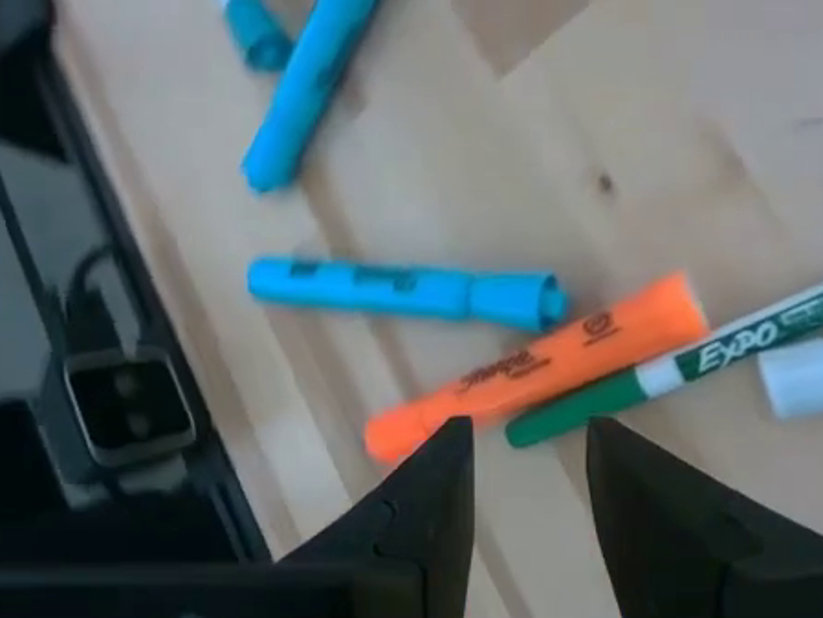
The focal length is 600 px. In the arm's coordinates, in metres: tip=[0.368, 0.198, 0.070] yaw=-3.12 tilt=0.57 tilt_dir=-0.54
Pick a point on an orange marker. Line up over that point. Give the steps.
Orange marker: at (657, 321)
Where the gripper would land: (625, 386)
Error right in the picture ≈ 0.008 m
Error up in the picture ≈ 0.019 m
Picture right, in the arm's axes = (cos(yaw), sin(yaw)) = (cos(-3.12), sin(-3.12)) = (-1.000, -0.022)
Picture up, in the arm's axes = (-sin(yaw), cos(yaw)) = (0.022, -1.000)
Move = error right × picture right + error up × picture up = 0.008 × (-1.000, -0.022) + 0.019 × (0.022, -1.000) = (-0.008, -0.019) m
Target = tip + move = (0.368, 0.198) + (-0.008, -0.019) = (0.360, 0.179) m
Length of the move = √((-0.008)² + (-0.019)²) = 0.021 m
Lined up already (within 0.02 m)? 0.021 ≥ 0.02, so no
